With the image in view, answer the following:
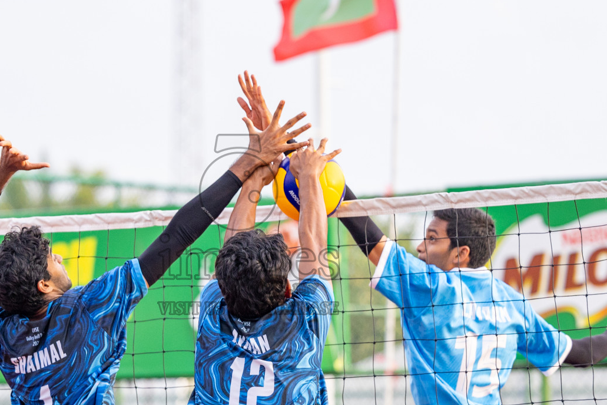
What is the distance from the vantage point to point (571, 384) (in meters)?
18.4

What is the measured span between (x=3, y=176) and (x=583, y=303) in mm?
5900

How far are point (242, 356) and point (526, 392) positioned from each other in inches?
403

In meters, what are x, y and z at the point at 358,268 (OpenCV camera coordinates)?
(0.54, 0.65, 16.10)

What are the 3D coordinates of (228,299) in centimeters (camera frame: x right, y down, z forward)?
(-28, 37, 613)

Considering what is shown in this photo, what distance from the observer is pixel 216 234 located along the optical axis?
12732 mm

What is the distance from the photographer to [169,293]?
1320 centimetres

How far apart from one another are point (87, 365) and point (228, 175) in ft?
3.44

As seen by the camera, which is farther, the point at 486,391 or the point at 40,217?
the point at 40,217

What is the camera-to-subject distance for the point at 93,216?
9.98 m

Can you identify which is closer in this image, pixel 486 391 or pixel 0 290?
pixel 0 290

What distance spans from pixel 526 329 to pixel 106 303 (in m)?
2.75

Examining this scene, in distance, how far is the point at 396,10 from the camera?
1950 centimetres

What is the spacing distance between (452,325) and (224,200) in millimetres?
1839

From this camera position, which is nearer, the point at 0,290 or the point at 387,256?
the point at 0,290

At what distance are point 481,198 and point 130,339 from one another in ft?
16.7

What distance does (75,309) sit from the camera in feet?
21.8

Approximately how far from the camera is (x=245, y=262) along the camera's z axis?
5.95 metres

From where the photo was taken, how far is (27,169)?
25.2 ft

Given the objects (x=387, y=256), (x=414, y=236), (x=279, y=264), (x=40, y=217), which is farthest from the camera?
(x=414, y=236)

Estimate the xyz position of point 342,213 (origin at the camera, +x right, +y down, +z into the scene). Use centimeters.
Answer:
(20, 5, 825)

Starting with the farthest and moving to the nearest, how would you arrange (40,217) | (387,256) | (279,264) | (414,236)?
(414,236), (40,217), (387,256), (279,264)

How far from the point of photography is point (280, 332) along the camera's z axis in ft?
20.0
